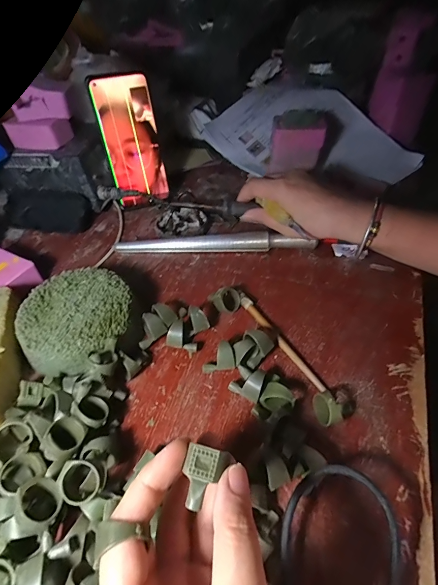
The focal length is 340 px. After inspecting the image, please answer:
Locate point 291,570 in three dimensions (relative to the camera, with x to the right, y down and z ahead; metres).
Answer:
(0.044, 0.169, 0.205)

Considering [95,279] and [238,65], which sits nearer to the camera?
[95,279]

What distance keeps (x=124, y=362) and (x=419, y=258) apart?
311 mm

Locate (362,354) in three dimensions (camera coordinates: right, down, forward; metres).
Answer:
(0.133, 0.058, 0.311)

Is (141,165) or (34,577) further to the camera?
(141,165)

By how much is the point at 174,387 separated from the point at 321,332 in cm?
15.0

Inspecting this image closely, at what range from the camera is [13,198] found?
449mm

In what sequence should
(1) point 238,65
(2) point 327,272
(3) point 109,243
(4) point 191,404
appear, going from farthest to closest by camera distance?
(1) point 238,65, (3) point 109,243, (2) point 327,272, (4) point 191,404

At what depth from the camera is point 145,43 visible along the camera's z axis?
56.9 centimetres

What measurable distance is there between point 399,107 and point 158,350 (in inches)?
18.16

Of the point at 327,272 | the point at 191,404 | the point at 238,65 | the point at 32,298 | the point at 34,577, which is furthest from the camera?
the point at 238,65

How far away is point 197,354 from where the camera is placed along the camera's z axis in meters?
0.312

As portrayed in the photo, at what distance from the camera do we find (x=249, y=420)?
268 mm

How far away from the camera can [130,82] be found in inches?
15.94

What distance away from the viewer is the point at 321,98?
544 mm

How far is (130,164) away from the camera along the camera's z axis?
446mm

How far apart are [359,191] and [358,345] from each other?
0.286 meters

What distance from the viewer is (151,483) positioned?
0.540ft

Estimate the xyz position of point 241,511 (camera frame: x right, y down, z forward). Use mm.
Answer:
(10, 101, 155)

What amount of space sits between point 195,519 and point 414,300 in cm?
29.9

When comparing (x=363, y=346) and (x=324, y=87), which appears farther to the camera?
(x=324, y=87)

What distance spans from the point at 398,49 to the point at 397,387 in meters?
0.512

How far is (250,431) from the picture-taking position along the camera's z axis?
0.264 m
